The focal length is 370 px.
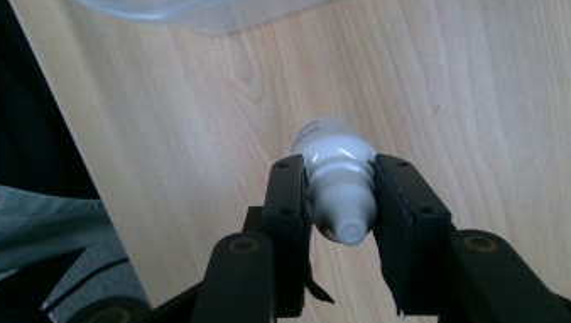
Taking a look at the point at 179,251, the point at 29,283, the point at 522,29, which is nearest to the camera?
the point at 522,29

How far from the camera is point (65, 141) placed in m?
0.309

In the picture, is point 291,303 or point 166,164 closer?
point 291,303

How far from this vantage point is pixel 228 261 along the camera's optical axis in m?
0.067

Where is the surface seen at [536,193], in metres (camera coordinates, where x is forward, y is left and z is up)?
(0.226, -0.162, -0.021)

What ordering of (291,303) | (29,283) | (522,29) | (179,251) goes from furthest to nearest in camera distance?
(29,283) → (179,251) → (522,29) → (291,303)

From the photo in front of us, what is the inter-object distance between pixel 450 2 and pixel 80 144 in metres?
0.239

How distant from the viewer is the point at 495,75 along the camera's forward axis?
0.211 metres

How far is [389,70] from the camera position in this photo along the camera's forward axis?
21.5cm

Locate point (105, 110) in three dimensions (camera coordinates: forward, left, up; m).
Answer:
(0.231, 0.109, 0.031)

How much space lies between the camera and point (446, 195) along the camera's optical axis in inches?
9.05

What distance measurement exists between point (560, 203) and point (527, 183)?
2.7cm

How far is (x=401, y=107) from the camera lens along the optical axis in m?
0.219

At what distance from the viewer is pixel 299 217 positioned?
2.99 inches

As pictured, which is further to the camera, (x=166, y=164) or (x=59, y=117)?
(x=59, y=117)

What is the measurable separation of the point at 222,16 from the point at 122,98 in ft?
0.259

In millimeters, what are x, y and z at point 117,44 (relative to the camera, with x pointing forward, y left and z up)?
(221, 98, 69)

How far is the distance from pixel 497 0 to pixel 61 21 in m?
0.253

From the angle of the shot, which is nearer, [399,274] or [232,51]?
[399,274]

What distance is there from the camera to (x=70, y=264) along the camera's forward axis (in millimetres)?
437

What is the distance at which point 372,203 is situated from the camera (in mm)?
92

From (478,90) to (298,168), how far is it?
0.167m

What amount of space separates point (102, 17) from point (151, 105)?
2.21 inches
